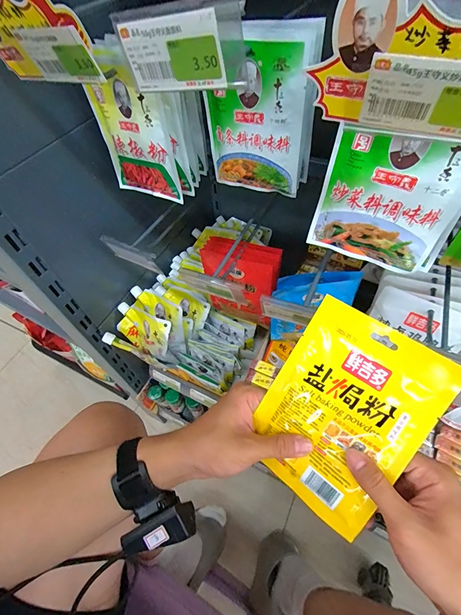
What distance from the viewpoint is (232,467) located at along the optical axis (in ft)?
0.91

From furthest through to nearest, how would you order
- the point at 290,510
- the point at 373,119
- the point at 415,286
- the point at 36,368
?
1. the point at 36,368
2. the point at 290,510
3. the point at 415,286
4. the point at 373,119

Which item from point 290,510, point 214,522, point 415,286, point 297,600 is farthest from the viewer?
point 290,510

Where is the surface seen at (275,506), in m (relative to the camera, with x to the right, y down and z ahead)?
(0.135, 0.593, 0.901)

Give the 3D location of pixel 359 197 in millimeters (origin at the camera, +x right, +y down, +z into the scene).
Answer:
(116, -99, 273)

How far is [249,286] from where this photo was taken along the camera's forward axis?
1.659 ft

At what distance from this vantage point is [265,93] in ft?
0.96

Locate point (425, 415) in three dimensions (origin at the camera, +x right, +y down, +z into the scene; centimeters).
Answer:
(16.0, 8.8, 24.8)

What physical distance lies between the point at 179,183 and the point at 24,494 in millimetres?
382

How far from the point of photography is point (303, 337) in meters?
0.29

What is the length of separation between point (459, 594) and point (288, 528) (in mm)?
819

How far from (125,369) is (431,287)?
2.133 ft

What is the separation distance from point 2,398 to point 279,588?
1.23 m

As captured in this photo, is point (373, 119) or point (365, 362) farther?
point (365, 362)

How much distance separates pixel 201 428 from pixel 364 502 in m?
0.15

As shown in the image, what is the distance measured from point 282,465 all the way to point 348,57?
316mm

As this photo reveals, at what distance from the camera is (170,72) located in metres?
0.22

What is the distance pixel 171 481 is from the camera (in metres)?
0.30

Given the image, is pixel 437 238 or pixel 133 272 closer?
pixel 437 238

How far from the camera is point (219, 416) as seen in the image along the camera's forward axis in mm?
296

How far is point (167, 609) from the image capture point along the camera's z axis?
18.21 inches

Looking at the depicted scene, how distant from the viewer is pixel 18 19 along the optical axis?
0.23 m

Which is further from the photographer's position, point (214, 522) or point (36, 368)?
point (36, 368)
